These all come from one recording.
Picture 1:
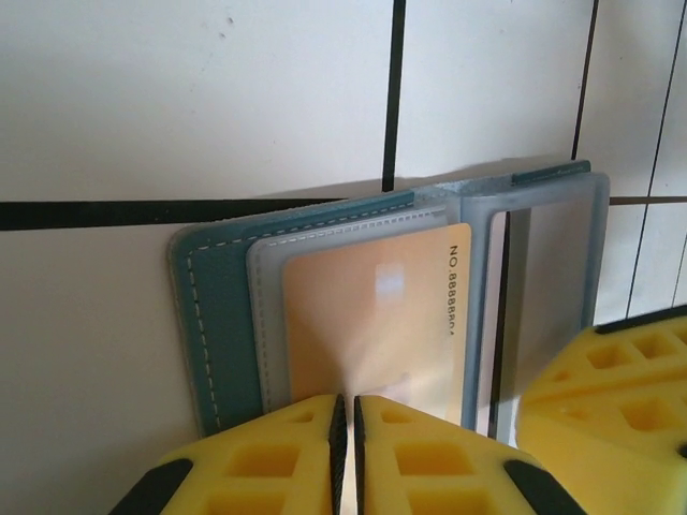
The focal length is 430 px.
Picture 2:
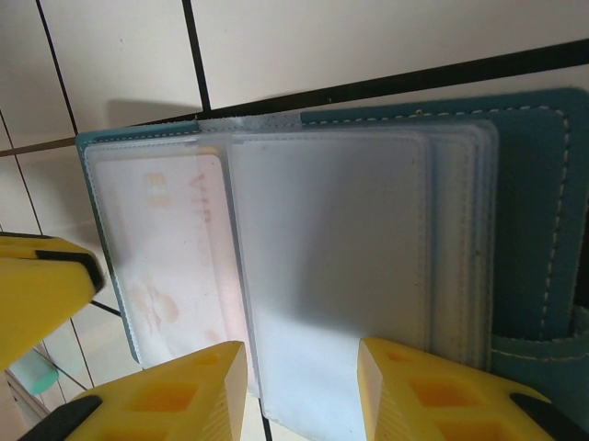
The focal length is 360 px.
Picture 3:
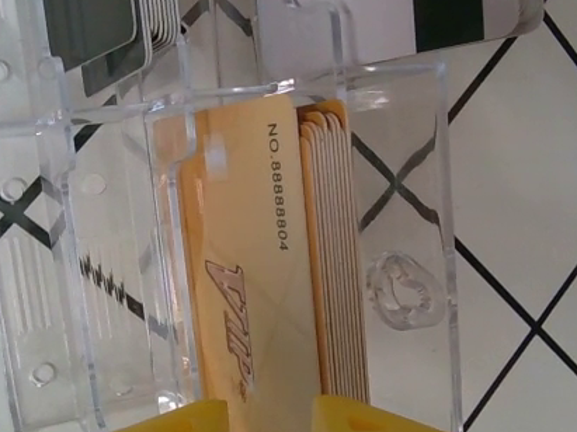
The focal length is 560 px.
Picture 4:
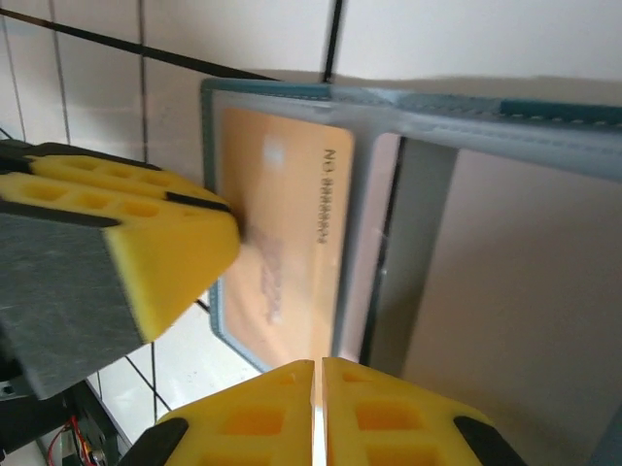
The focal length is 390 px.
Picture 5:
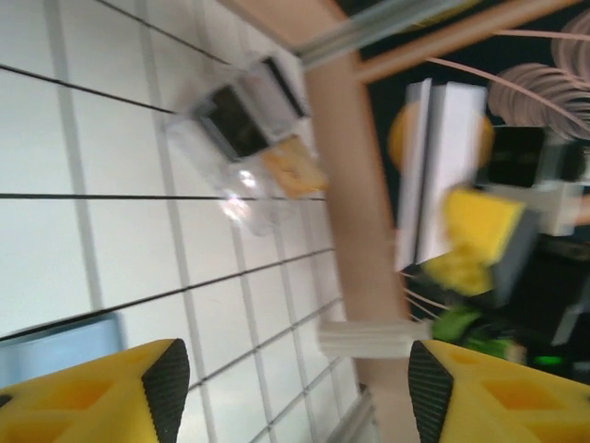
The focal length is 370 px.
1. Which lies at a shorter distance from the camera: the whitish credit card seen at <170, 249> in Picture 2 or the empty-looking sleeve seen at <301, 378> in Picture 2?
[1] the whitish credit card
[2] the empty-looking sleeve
[2]
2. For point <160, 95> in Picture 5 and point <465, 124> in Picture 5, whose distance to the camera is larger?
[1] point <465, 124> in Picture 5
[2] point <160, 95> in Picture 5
[2]
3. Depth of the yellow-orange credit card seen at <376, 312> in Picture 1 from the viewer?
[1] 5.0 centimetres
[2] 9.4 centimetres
[2]
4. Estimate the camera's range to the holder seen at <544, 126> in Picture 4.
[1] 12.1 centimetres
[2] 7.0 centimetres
[2]
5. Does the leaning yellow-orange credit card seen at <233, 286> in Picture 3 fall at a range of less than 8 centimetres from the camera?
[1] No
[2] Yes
[1]
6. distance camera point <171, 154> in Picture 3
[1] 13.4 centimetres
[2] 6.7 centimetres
[1]
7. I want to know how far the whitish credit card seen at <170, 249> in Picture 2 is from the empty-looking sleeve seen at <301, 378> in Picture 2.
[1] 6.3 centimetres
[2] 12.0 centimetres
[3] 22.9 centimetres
[1]
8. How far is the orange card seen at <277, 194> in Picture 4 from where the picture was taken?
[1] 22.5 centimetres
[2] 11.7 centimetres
[2]
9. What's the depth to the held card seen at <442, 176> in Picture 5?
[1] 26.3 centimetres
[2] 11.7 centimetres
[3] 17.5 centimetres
[3]
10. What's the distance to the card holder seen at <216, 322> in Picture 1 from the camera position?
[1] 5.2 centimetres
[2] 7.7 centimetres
[2]
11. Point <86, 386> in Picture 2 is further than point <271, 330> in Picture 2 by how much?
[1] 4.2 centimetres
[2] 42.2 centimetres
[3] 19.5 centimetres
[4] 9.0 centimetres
[3]
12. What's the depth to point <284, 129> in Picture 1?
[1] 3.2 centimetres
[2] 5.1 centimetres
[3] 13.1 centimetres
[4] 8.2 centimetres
[4]
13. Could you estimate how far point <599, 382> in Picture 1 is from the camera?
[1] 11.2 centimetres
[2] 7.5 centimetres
[1]
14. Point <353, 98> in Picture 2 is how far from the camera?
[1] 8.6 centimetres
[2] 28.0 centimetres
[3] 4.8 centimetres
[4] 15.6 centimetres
[1]
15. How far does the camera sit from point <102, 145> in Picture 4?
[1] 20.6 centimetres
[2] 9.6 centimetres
[1]
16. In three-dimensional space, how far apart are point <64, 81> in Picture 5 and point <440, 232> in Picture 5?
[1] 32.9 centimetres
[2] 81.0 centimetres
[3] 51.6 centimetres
[1]
